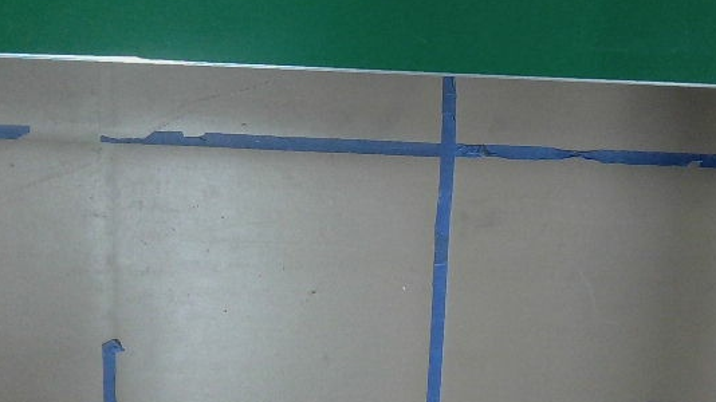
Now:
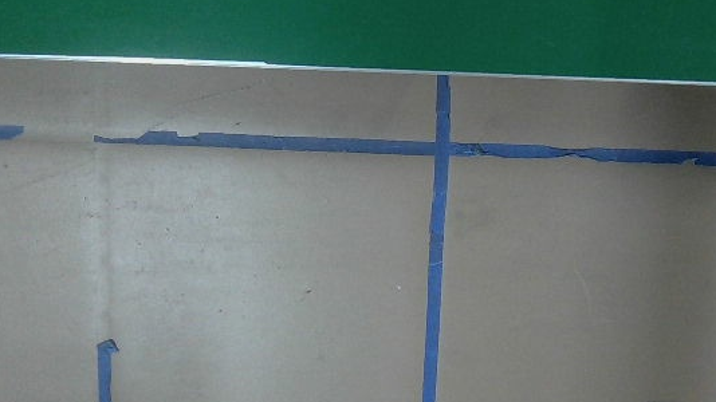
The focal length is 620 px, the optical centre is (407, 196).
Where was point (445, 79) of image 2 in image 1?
[450, 81]
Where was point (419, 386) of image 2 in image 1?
[423, 387]
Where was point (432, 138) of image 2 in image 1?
[437, 140]
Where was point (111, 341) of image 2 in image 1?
[116, 340]
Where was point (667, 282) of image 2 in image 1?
[671, 284]
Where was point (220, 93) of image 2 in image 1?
[226, 93]
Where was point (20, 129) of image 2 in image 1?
[26, 128]
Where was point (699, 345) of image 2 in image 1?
[703, 347]
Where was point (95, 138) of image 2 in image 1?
[101, 138]
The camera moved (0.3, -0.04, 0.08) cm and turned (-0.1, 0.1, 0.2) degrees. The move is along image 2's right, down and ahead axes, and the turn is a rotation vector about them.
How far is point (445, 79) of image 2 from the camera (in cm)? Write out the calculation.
In image 1: (450, 81)
Lens distortion: small
With the camera's turn undone = (450, 81) rotated by (0.1, -0.1, -0.2) degrees = (449, 80)
Parallax in x = 449 - 445 = 4 px, too small to triangulate
Depth by eye ≈ 44.1 cm
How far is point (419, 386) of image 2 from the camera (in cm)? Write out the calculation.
In image 1: (423, 387)
Lens distortion: small
With the camera's turn undone = (423, 387) rotated by (0.1, -0.1, -0.2) degrees = (423, 386)
Parallax in x = 423 - 419 = 4 px, too small to triangulate
Depth by eye ≈ 47.2 cm
